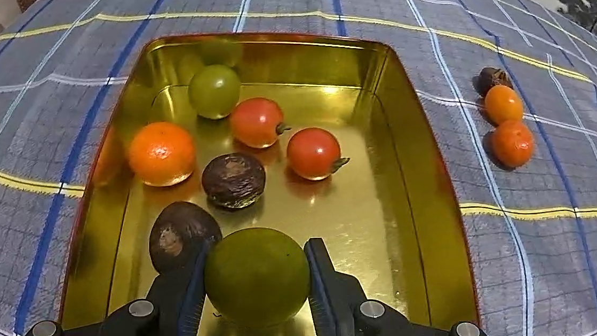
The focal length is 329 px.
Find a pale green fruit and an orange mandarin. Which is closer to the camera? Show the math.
Pale green fruit: at (214, 91), depth ≈ 20.9 cm
Orange mandarin: at (162, 153), depth ≈ 17.6 cm
Compare the depths: 17.6 < 20.9
Closer: orange mandarin
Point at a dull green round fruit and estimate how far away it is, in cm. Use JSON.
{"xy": [256, 278], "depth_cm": 10.0}
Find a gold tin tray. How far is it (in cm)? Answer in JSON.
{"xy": [430, 141], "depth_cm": 16.1}
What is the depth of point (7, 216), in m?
0.182
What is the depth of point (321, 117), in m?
0.232
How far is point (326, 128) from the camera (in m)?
0.226
